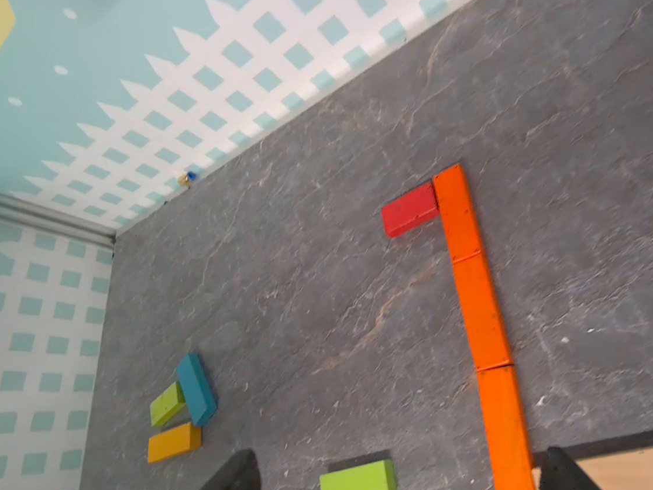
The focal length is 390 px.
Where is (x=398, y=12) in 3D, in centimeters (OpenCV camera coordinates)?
(9.5, -27.5, 49.8)

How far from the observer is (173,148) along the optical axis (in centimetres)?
71.8

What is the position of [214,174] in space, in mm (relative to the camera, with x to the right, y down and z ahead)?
(-175, -108, 700)

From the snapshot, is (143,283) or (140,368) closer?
(140,368)

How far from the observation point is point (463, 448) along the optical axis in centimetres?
30.6

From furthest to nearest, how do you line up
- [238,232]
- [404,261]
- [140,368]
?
[140,368] → [238,232] → [404,261]

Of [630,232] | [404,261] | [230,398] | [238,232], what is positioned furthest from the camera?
[238,232]

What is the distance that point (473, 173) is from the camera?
0.371 metres

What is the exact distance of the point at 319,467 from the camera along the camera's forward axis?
15.68 inches

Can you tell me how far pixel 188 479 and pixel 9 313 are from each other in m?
0.478

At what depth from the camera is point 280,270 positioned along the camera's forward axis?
1.718ft

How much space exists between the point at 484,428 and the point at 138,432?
1.762ft

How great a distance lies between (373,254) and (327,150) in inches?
6.55

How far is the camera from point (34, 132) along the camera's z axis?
690 millimetres

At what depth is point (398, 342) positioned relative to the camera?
0.376 meters

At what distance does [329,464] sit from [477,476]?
15.6 centimetres

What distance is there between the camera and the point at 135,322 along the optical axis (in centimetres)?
73.3

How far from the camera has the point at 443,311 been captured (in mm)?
353

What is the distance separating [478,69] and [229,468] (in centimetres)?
42.4

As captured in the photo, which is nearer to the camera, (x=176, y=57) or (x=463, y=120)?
(x=463, y=120)

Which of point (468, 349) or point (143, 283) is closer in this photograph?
point (468, 349)

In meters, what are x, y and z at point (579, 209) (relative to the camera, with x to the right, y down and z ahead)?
(0.211, -0.028, 0.294)

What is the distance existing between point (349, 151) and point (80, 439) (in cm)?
69.9
